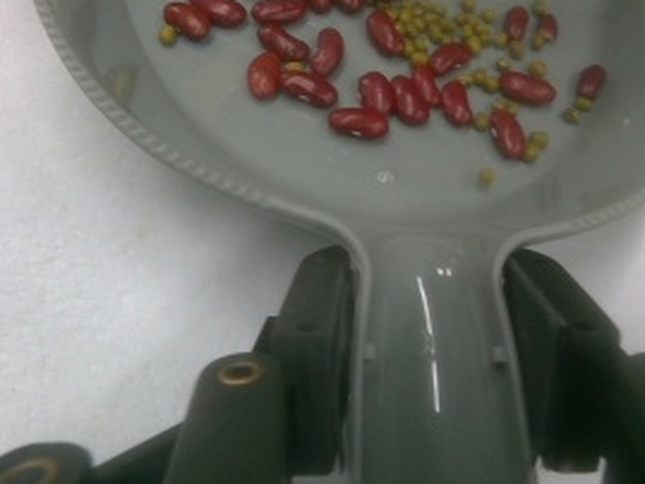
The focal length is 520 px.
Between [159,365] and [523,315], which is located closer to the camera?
[523,315]

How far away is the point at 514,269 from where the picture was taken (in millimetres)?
87

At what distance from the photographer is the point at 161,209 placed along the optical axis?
0.131 metres

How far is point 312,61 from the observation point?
0.487 ft

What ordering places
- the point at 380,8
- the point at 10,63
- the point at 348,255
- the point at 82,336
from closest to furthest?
1. the point at 348,255
2. the point at 82,336
3. the point at 10,63
4. the point at 380,8

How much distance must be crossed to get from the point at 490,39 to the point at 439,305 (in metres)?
0.113

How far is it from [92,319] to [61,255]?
18 millimetres

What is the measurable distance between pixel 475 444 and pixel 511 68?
12.7 centimetres

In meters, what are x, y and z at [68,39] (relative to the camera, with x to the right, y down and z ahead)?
(-0.049, -0.039, 0.106)

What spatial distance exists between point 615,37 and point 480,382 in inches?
5.47

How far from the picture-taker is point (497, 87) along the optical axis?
15.6cm

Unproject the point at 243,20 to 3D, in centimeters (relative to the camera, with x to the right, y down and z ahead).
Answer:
(-2.2, -6.4, 15.5)

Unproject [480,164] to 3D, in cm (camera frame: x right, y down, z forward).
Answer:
(4.2, -2.1, 13.5)

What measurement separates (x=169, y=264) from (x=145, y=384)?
28mm

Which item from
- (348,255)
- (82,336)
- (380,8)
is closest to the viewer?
(348,255)

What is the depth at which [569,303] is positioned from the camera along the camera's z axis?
74 millimetres

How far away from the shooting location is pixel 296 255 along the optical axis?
115 millimetres

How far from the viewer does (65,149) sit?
0.445 ft

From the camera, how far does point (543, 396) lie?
0.072 m

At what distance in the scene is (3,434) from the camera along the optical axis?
0.107 m

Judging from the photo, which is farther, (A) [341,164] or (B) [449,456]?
(A) [341,164]

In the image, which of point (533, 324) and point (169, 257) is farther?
point (169, 257)
